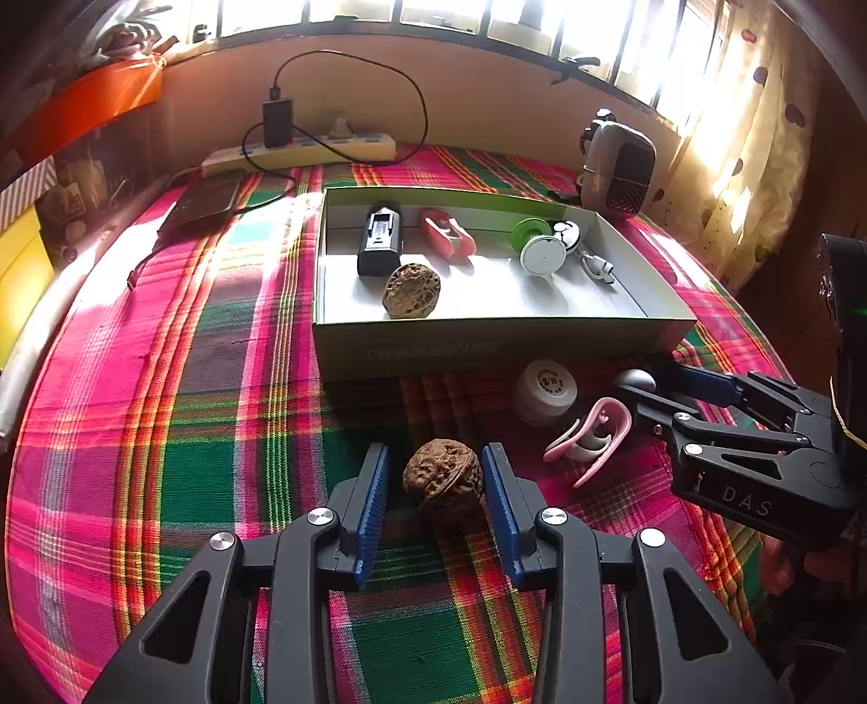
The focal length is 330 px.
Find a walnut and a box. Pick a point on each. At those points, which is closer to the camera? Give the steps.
Walnut: pixel (411, 294), depth ≈ 15.7 cm
Box: pixel (492, 284), depth ≈ 21.3 cm
Comparison: 15.7 < 21.3
Closer: walnut
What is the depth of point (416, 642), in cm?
8.5
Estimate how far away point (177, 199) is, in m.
0.265
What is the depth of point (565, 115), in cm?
45.2
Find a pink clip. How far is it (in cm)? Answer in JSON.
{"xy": [450, 240], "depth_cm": 21.0}
